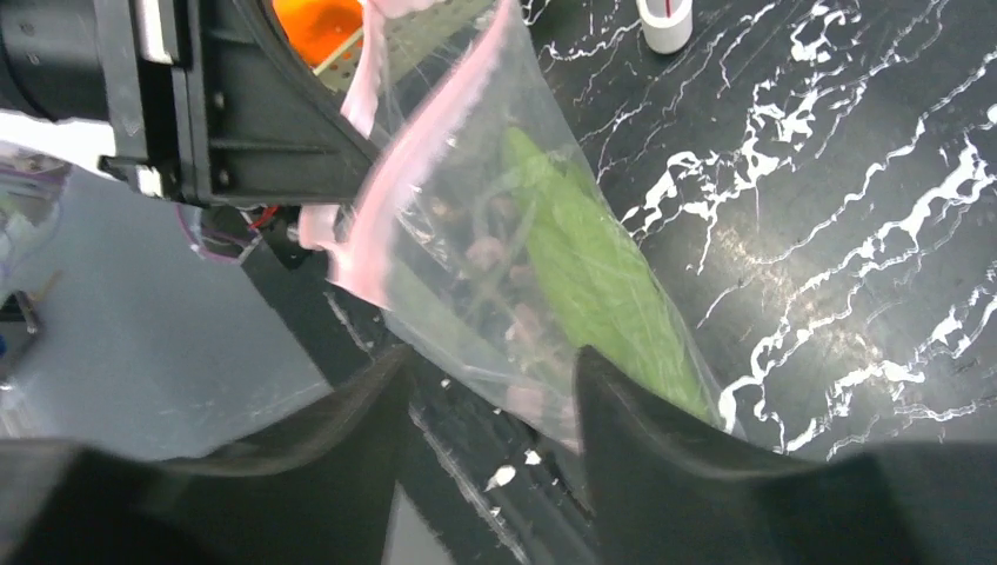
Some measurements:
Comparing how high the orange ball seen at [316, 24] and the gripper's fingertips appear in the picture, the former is higher.
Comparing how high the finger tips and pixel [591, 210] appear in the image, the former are lower.
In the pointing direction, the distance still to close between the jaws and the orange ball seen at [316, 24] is 32 centimetres.
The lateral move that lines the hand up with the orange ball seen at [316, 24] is 13 centimetres left.
